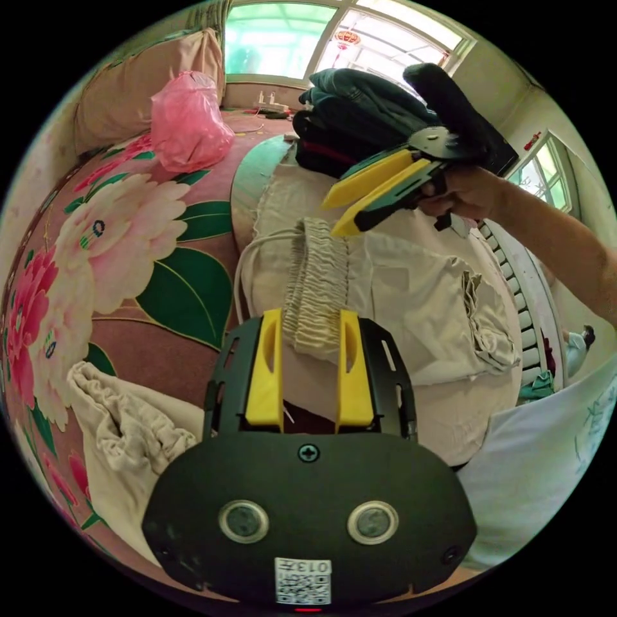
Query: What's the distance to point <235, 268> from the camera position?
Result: From the lens, point <235, 268> is about 27.3 centimeters away.
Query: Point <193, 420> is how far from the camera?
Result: Seen from the camera, point <193, 420> lies at a depth of 15.5 centimeters.
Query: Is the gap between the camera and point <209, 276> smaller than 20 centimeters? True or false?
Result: false
